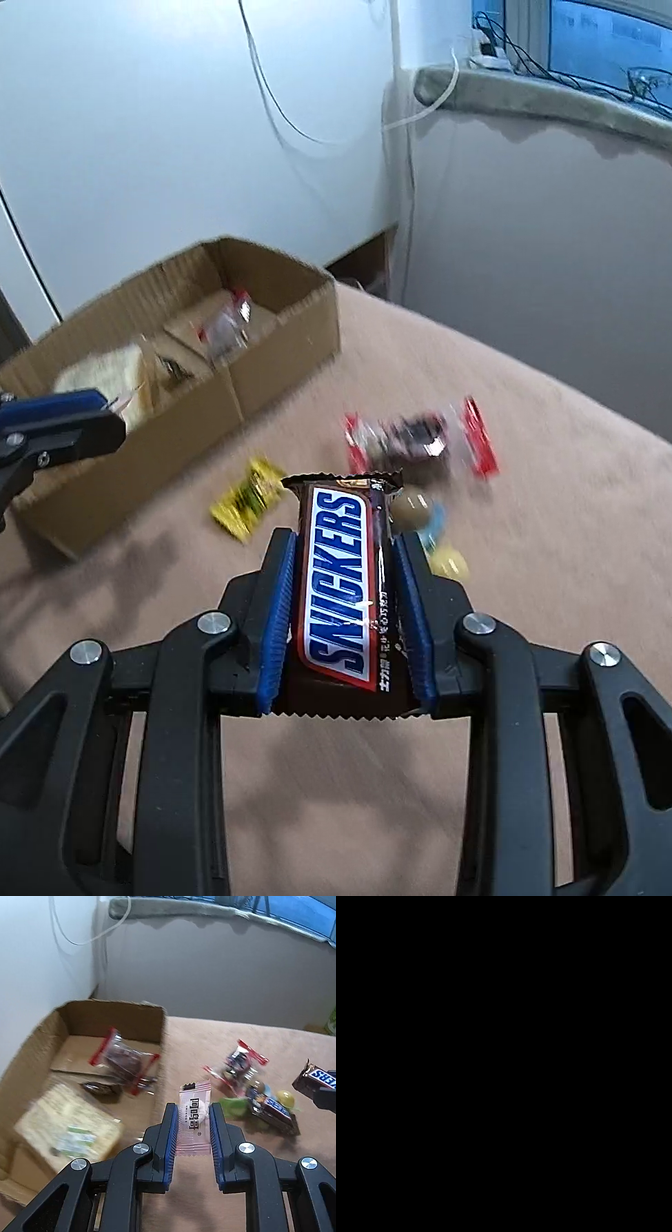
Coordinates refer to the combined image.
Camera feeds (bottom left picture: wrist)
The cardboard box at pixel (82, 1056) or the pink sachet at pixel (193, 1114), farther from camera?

the cardboard box

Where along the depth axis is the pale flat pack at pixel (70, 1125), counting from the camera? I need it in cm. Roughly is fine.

Approximately 17 cm.

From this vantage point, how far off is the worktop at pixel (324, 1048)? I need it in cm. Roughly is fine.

Its depth is about 34 cm.

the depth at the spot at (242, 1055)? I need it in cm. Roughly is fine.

The depth is 27 cm.

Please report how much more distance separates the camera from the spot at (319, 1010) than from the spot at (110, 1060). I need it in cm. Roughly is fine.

Roughly 55 cm.

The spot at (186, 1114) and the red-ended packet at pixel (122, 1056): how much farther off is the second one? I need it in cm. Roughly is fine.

by 11 cm

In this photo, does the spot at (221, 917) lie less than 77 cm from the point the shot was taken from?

Yes

